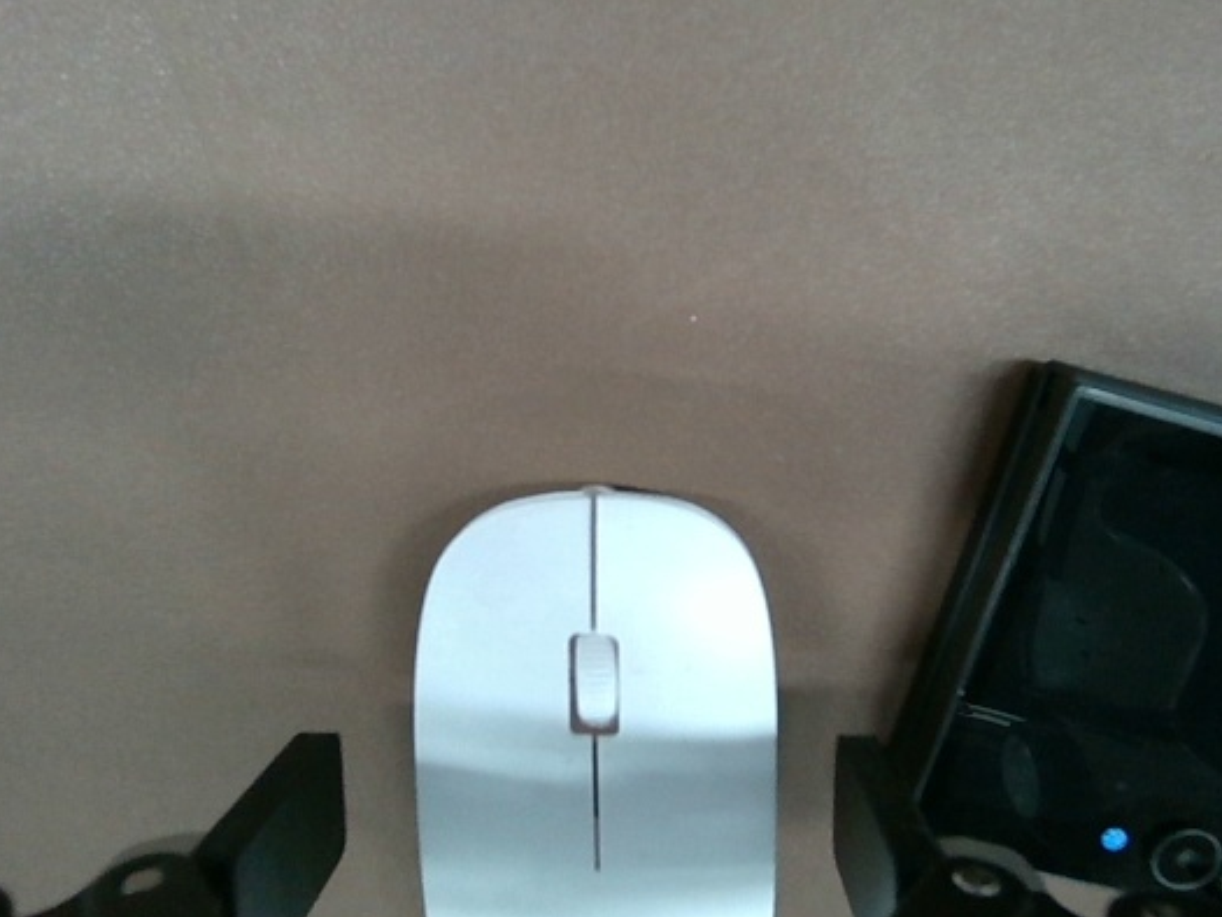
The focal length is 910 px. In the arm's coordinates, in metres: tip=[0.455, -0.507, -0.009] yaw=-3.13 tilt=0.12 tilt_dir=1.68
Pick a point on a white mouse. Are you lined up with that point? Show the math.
White mouse: at (594, 762)
Where the gripper would land: (588, 795)
Gap right in the image ≈ 0.003 m
Gap up in the image ≈ 0.021 m
Image right, in the arm's axes = (cos(yaw), sin(yaw)) = (cos(-3.13), sin(-3.13)) = (-1.000, -0.012)
Image up, in the arm's axes = (-sin(yaw), cos(yaw)) = (0.012, -1.000)
Move = gap right × image right + gap up × image up = 0.003 × (-1.000, -0.012) + 0.021 × (0.012, -1.000) = (-0.003, -0.021) m
Goal = tip + move = (0.455, -0.507) + (-0.003, -0.021) = (0.452, -0.528) m
Distance to move = √((-0.003)² + (-0.021)²) = 0.021 m
Lined up (within 0.02 m)? 0.021 ≥ 0.02, so no
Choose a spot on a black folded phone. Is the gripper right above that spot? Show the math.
Black folded phone: at (1162, 631)
Where the gripper would land: (588, 795)
Gap right in the image ≈ 0.091 m
Gap up in the image ≈ 0.037 m
Image right, in the arm's axes = (cos(yaw), sin(yaw)) = (cos(-3.13), sin(-3.13)) = (-1.000, -0.012)
Image up, in the arm's axes = (-sin(yaw), cos(yaw)) = (0.012, -1.000)
Move = gap right × image right + gap up × image up = 0.091 × (-1.000, -0.012) + 0.037 × (0.012, -1.000) = (-0.091, -0.038) m
Goal = tip + move = (0.455, -0.507) + (-0.091, -0.038) = (0.364, -0.545) m
Distance to move = √((-0.091)² + (-0.038)²) = 0.099 m
Lined up (within 0.02 m)? 0.099 ≥ 0.02, so no
